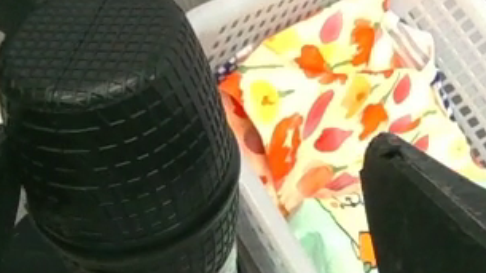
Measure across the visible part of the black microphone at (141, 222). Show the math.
Real size: about 3.6 cm
Edge pixels: (57, 250), (236, 191)
Apparent size = sqrt((236 - 57)^2 + (250 - 191)^2) = 188 px
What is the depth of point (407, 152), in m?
0.126
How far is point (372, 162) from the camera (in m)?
0.142
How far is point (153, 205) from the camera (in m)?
0.123
